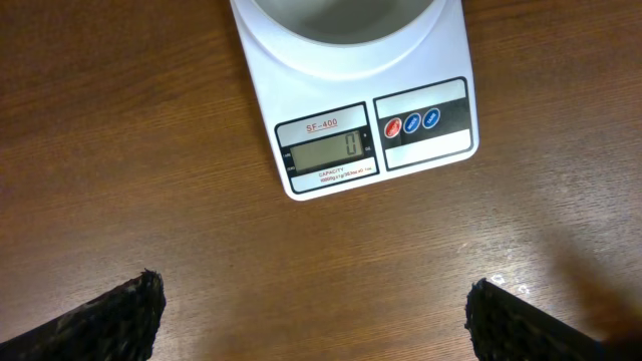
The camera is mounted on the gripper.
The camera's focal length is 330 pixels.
As far as I can tell, pixel [44, 253] is 27.3 cm from the camera.
Looking at pixel [568, 271] and pixel [80, 39], the camera sits closer to pixel [80, 39].
Comparing pixel [290, 123] and pixel [360, 272], the smaller distance from the camera belongs to pixel [290, 123].
Pixel [171, 96] sits 25.2 cm from the camera.
The camera's distance to pixel [507, 227] comes out to 27.7 cm.
